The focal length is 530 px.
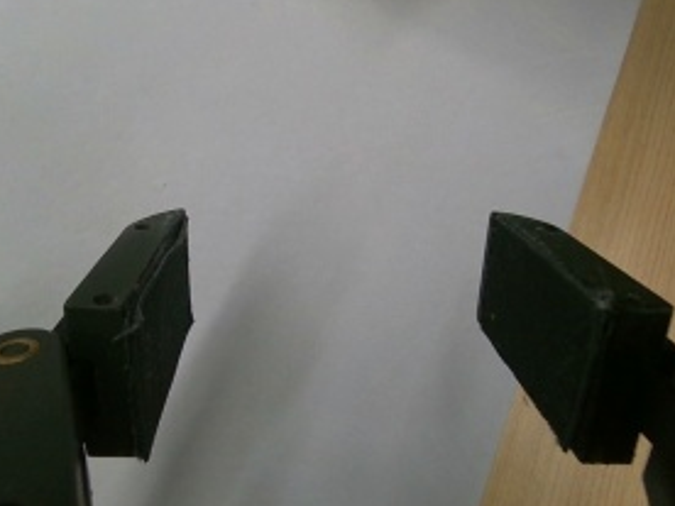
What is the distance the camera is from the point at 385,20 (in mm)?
182

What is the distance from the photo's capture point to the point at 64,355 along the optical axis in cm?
6.6

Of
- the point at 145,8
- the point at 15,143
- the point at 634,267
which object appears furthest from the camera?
the point at 634,267

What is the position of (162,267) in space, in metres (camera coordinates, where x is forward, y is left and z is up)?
(0.084, 0.028, -0.002)

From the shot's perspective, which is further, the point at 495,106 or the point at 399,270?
the point at 495,106

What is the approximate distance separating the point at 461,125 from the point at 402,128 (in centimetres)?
2.0

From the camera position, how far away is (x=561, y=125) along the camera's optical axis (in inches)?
7.27

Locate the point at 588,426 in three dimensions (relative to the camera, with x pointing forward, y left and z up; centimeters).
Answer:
(7.9, -3.5, -2.4)

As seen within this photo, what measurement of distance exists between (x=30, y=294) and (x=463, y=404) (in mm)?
121

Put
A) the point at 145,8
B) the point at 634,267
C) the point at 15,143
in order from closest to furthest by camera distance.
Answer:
the point at 15,143 < the point at 145,8 < the point at 634,267

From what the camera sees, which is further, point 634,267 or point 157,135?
point 634,267

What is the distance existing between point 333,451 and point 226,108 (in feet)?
0.339

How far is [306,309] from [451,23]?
114mm

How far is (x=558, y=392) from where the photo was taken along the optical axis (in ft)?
0.273

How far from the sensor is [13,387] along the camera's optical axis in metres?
0.059

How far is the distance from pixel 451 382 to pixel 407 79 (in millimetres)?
97

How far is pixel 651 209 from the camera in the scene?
0.666 ft

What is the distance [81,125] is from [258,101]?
53mm

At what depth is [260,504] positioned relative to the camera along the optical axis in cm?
13.2

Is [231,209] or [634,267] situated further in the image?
[634,267]

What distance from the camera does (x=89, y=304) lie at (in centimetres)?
6.9

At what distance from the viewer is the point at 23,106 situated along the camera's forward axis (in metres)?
0.146

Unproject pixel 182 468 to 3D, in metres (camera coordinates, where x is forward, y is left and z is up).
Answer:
(0.130, 0.039, -0.054)
